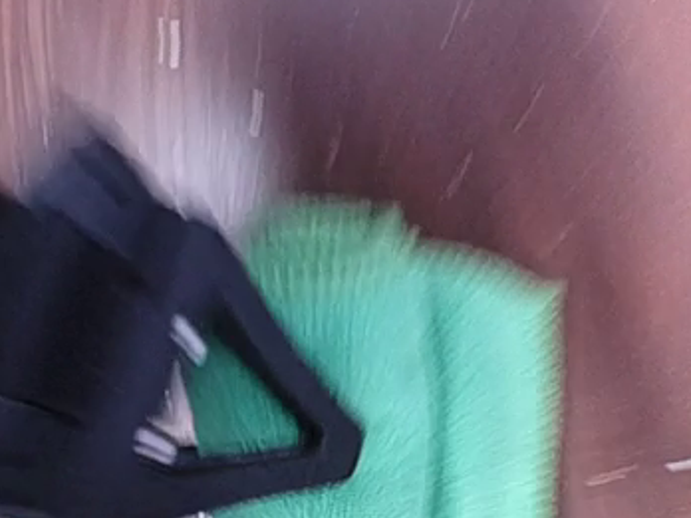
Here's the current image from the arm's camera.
- Give me the range from the camera to the spot at x=257, y=68. Use cm. A rough figure will do. Return JSON.
- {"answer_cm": 25}
- How far off is the spot at x=372, y=54 from the spot at x=465, y=380, in cm? A rough figure will do. Return JSON.
- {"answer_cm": 12}
- Depth-wise, which is further back, the spot at x=372, y=54 or the spot at x=173, y=475? Return JSON.
- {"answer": "spot at x=372, y=54"}
- Say the depth of the spot at x=658, y=314. Use cm. A rough figure will do. Return JSON.
- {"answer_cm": 20}
- Can you tell how much farther the camera is from the spot at x=465, y=380 than from the spot at x=80, y=274, in cm? A rough figure will do. Return JSON.
- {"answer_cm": 8}
